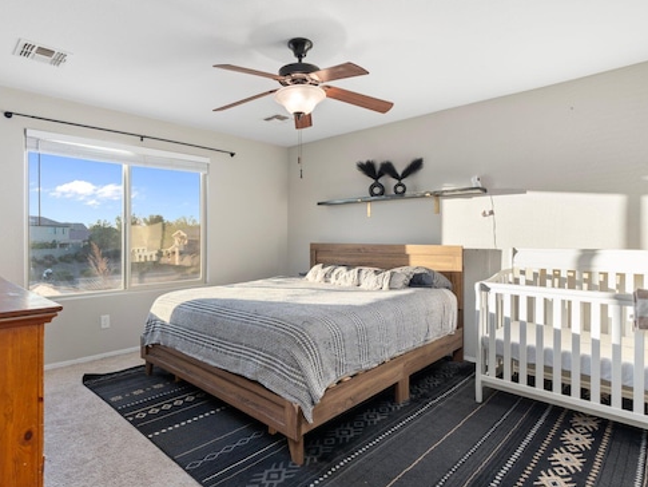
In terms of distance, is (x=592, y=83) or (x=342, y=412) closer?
(x=342, y=412)

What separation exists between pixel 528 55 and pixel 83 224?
12.8 ft

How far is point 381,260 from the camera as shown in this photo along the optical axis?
427cm

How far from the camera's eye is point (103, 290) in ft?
12.1

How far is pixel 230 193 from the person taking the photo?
4637 mm

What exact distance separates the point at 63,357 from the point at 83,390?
2.30 ft

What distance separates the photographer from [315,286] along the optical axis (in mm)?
3668

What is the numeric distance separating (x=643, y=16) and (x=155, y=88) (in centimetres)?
326

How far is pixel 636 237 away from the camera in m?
3.01

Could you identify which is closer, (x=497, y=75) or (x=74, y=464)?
(x=74, y=464)

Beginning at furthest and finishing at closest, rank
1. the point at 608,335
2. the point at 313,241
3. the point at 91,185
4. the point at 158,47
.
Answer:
1. the point at 313,241
2. the point at 91,185
3. the point at 608,335
4. the point at 158,47

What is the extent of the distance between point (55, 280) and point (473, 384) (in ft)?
12.2

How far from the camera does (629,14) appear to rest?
2.28m

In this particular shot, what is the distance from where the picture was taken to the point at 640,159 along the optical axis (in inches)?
117

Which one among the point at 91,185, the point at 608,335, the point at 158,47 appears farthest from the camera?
the point at 91,185

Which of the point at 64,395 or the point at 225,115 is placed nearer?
the point at 64,395

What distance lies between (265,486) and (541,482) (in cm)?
133

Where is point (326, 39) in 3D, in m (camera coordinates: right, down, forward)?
(0.01, -1.24, 2.40)

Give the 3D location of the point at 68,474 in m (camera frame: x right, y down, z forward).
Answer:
(-1.28, 1.15, 1.88)

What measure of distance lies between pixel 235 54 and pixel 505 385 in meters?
2.87

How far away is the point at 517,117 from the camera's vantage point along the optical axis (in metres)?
3.49

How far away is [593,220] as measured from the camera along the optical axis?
3.19 m

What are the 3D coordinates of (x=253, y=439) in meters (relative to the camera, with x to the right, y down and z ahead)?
(-0.42, 1.15, 2.28)
